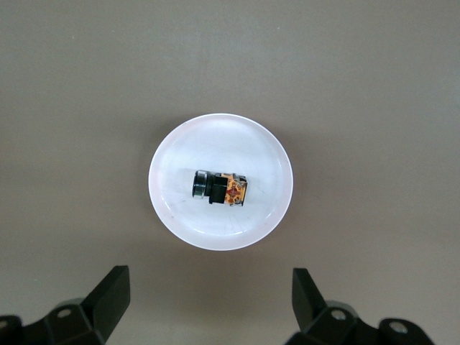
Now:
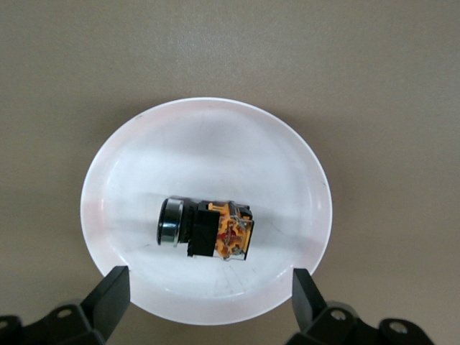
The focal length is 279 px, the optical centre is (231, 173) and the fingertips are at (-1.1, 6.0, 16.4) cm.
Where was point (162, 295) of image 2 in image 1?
[193, 233]
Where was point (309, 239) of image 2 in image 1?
[280, 197]
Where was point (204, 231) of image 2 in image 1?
[219, 188]
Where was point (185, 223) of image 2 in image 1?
[208, 184]
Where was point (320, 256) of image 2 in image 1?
[286, 207]
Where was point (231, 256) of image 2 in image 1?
[234, 204]
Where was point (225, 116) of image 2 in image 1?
[231, 124]
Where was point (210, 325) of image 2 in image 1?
[222, 250]
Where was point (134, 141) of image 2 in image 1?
[178, 138]
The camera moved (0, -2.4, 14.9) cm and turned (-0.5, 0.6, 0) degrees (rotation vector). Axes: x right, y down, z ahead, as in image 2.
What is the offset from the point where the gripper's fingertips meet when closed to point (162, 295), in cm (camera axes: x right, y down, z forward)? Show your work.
Match in image 1: (193, 233)
Lens distortion: small
Corrected for the turn = (193, 233) rotated by (0.5, -0.6, 0) degrees = (190, 231)
Parallax in y = 231 - 295 = -64 px
Pixels from centre = 231 - 173 = 58 px
Depth = (focal length * move down - pixels from centre * move ahead) / parallax = (279 * (-2.4) - 58 * 14.9) / (-64) = (-669.6 - 864.2) / (-64) = -1533.8 / (-64) = 24.0 cm
Right of the camera ~ -6.0 cm
Down from the camera ~ 10.6 cm
Offset = (right, down, depth) - fingertips = (-6.0, 10.6, 24.0) - (-1.1, 6.0, 16.4) = (-4.9, 4.6, 7.6) cm
If I closed now, would that point be between the fingertips? no
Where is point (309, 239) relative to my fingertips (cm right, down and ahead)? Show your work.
Match in image 1: (280, 197)
Lens distortion: small
Corrected for the turn = (280, 197) rotated by (0.5, -0.6, 0) degrees = (277, 195)
Parallax in y = 195 - 239 = -44 px
Pixels from centre = 195 - 173 = 22 px
Depth = (focal length * move down - pixels from centre * move ahead) / parallax = (279 * (-2.4) - 22 * 14.9) / (-44) = (-669.6 - 327.8) / (-44) = -997.4 / (-44) = 22.7 cm
Right of the camera = (x - centre x) * depth / focal length = (309 - 231) * 22.7 / 279 = 6.3 cm
Down from the camera = (y - centre y) * depth / focal length = (239 - 173) * 22.7 / 279 = 5.4 cm
Offset = (right, down, depth) - fingertips = (6.3, 5.4, 22.7) - (-1.1, 6.0, 16.4) = (7.4, -0.6, 6.3) cm
If I closed now, would that point be between the fingertips? no
